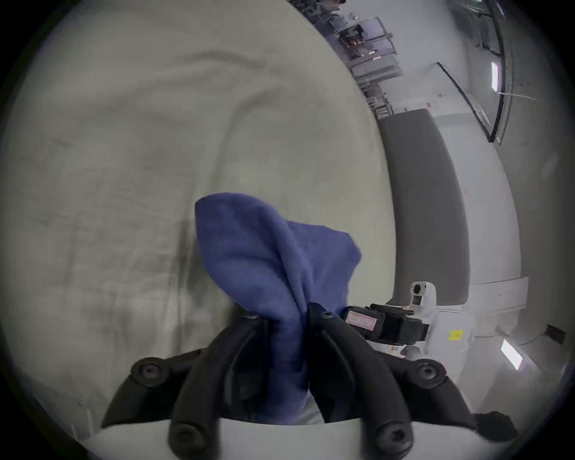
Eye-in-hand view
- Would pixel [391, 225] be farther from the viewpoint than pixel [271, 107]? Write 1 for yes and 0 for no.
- 1
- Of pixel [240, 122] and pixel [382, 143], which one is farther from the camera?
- pixel [382, 143]
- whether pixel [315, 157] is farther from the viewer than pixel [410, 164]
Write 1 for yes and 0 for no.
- 0
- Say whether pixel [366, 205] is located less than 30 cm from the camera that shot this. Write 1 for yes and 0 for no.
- 0
